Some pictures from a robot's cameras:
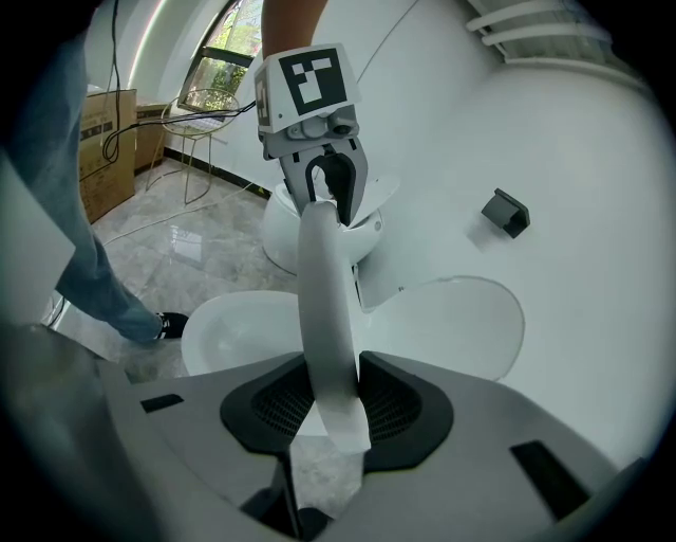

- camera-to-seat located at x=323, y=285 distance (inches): 3.8
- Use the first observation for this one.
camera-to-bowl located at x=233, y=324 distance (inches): 13.4
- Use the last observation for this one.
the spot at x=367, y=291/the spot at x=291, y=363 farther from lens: spot at x=367, y=291
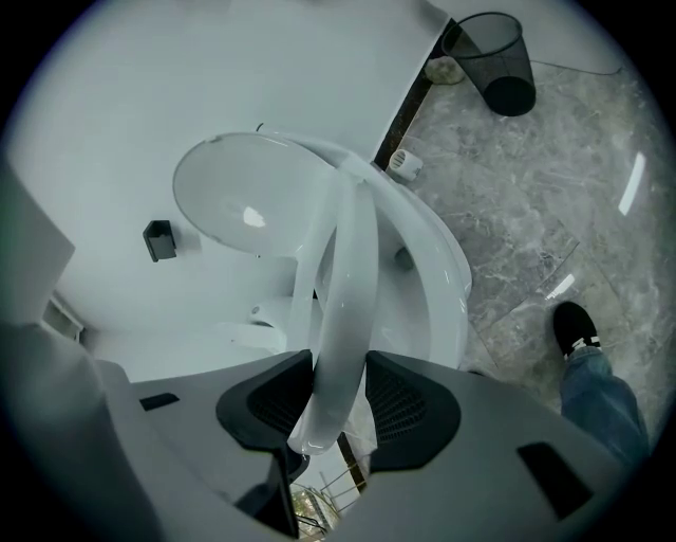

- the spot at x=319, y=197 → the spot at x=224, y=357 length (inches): 58.7
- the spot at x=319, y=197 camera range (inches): 16.0
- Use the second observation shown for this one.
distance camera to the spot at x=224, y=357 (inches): 43.4
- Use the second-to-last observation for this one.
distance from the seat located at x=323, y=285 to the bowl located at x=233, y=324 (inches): 14.6
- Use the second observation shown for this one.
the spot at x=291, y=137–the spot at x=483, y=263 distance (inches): 24.8
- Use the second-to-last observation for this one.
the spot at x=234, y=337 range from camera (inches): 13.7
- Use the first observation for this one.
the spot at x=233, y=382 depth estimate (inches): 2.2
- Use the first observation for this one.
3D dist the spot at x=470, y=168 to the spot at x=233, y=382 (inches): 49.2
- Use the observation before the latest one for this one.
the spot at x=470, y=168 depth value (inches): 27.1
